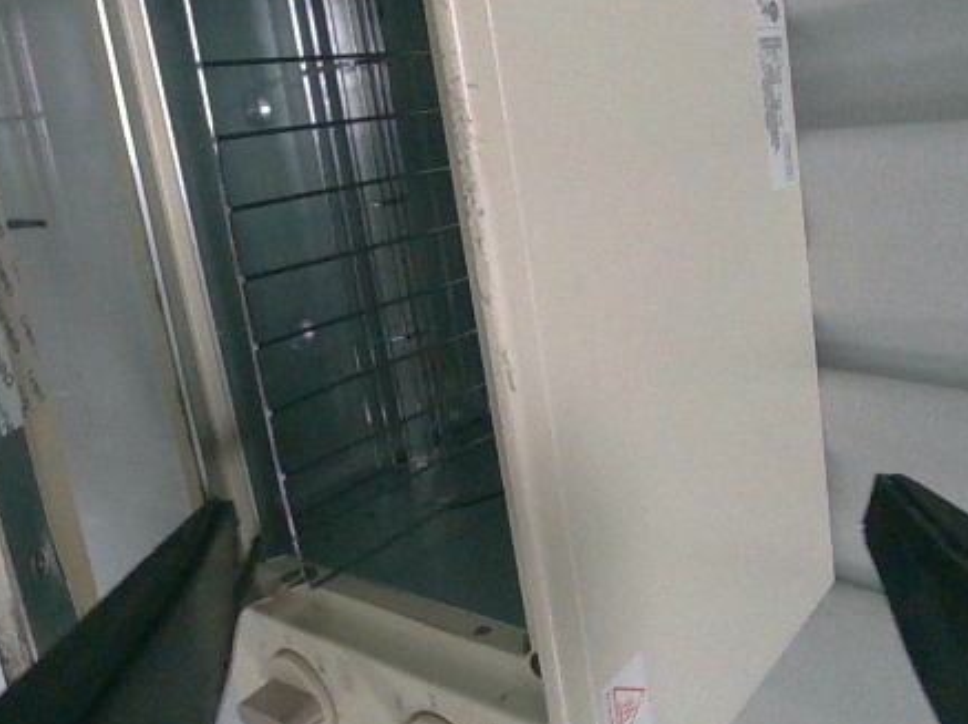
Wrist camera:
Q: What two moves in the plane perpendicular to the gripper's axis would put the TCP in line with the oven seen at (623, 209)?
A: Right 1.7 inches, down 1.4 inches
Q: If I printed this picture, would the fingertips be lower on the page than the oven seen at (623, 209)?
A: Yes
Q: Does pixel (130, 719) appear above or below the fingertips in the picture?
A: Below
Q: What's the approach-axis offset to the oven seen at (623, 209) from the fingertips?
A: 6.4 inches
